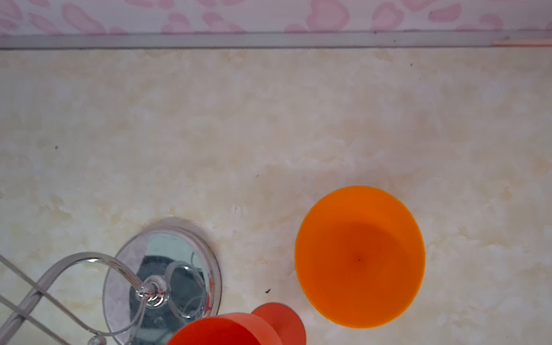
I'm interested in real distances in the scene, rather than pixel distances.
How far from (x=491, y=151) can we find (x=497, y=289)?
5.67 inches

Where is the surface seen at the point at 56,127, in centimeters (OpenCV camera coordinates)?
(-32.3, -5.9, 50.3)

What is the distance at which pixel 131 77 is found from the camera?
498 millimetres

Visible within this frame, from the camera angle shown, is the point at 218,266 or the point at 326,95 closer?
the point at 218,266

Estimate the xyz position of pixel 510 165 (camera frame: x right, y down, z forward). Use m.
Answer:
(0.264, -0.006, 0.341)

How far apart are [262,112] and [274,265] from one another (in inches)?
7.38

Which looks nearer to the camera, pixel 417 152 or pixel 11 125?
pixel 417 152

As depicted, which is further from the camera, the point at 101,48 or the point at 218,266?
the point at 101,48

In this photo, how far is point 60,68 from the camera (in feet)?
1.751

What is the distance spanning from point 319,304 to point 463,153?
0.882 ft

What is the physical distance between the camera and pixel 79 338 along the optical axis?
0.403 meters

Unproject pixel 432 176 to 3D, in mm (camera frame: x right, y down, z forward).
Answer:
(182, 6, 358)

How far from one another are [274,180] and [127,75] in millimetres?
276

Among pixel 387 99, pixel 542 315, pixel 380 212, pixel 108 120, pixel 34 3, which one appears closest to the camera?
pixel 380 212

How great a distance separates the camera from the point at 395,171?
0.369 metres

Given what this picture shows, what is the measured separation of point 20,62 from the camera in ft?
1.824

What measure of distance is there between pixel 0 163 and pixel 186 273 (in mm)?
354

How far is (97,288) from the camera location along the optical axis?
0.416m

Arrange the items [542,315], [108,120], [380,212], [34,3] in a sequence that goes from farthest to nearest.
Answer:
[34,3], [108,120], [542,315], [380,212]

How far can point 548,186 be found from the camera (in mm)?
326

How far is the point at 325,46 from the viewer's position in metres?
0.439

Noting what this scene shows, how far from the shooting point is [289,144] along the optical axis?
410 millimetres

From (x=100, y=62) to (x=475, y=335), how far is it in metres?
0.602
